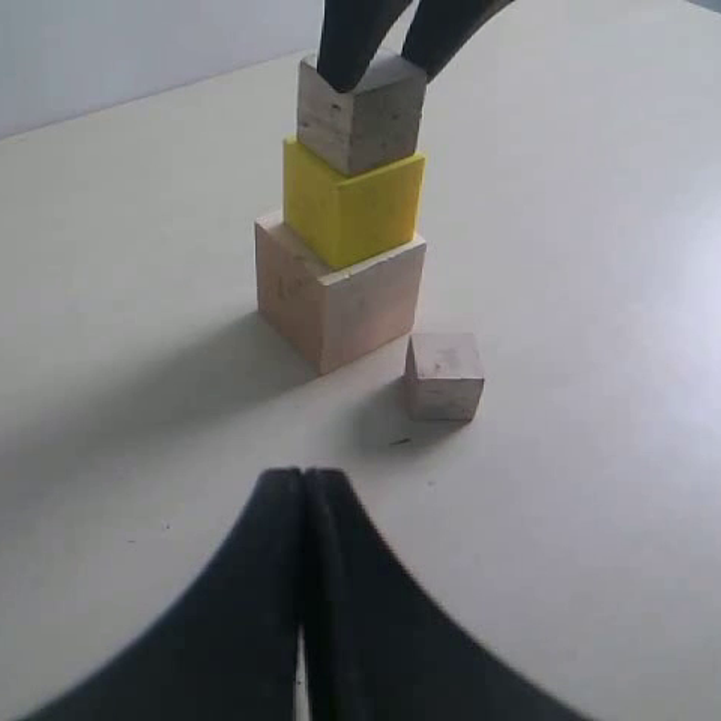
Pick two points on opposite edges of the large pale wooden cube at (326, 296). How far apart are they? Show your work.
Actual span: about 10.9 cm
Endpoints: (257, 285), (414, 312)
Span in pixels = sqrt((414 - 257)^2 + (312 - 285)^2) = 159 px
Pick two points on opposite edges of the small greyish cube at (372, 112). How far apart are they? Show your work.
Actual span: about 6.7 cm
Endpoints: (298, 112), (421, 112)
Span in pixels = 421 - 298 = 123 px
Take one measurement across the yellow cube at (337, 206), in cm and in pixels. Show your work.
Actual span: about 8.1 cm
Endpoints: (284, 201), (417, 215)
Span in pixels = sqrt((417 - 284)^2 + (215 - 201)^2) = 134 px
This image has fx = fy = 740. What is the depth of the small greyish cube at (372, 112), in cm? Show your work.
Depth = focal length * actual span / span in pixels = 740 * 6.7 / 123 = 40.3 cm
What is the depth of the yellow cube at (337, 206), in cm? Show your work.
Depth = focal length * actual span / span in pixels = 740 * 8.1 / 134 = 44.7 cm
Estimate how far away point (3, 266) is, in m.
0.566
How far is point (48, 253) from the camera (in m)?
0.579
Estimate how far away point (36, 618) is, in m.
0.370
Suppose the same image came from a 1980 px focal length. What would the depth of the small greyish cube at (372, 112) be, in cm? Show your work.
Depth = focal length * actual span / span in pixels = 1980 * 6.7 / 123 = 107.9 cm
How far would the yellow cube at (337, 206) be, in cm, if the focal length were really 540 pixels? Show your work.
Depth = focal length * actual span / span in pixels = 540 * 8.1 / 134 = 32.6 cm
